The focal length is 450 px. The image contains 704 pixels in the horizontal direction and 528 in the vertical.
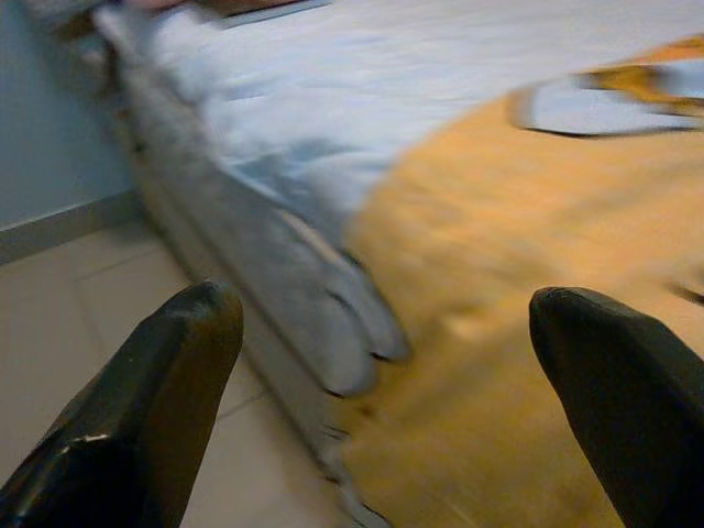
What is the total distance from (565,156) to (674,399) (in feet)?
1.004

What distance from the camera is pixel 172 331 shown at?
74 mm

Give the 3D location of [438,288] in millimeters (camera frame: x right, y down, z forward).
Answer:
(55, 18, 290)

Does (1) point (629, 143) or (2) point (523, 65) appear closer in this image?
(1) point (629, 143)

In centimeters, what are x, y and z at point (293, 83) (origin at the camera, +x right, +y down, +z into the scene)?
(-7.1, -21.1, 52.5)

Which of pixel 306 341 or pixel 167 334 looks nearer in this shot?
pixel 167 334

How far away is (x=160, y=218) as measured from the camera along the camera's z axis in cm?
110.4

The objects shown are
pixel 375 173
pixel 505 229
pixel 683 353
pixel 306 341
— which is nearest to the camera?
pixel 683 353

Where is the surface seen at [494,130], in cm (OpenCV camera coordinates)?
(12.0, -11.1, 37.6)

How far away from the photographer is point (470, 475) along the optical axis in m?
0.268

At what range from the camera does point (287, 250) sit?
1.465 feet

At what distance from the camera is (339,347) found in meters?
0.410

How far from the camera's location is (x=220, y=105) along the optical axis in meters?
0.544

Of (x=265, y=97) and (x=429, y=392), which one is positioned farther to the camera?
(x=265, y=97)

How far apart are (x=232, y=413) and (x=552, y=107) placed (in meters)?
0.762

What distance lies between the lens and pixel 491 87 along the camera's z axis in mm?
470

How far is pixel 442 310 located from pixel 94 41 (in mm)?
954

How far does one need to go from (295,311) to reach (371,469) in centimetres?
18.9

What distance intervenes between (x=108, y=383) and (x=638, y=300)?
24.4 centimetres

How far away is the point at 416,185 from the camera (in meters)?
0.342

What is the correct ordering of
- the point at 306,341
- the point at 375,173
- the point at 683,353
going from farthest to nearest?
the point at 306,341 > the point at 375,173 > the point at 683,353

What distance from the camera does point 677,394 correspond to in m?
0.062

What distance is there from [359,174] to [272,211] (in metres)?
0.112
